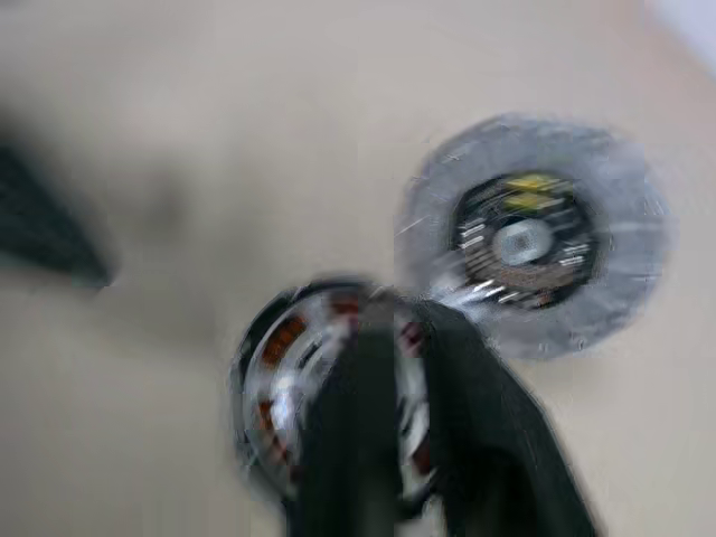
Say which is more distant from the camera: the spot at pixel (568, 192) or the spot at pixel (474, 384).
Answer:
The spot at pixel (568, 192).
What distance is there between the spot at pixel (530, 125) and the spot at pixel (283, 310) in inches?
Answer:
Approx. 4.4 inches.
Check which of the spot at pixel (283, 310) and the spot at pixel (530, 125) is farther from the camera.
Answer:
The spot at pixel (283, 310).
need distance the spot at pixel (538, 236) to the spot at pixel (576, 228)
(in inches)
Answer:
Approx. 0.5 inches.
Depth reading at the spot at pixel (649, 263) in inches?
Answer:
Approx. 5.8 inches.
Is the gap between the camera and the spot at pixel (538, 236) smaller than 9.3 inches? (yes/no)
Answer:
Yes.
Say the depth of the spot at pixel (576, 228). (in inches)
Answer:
Approx. 6.1 inches.
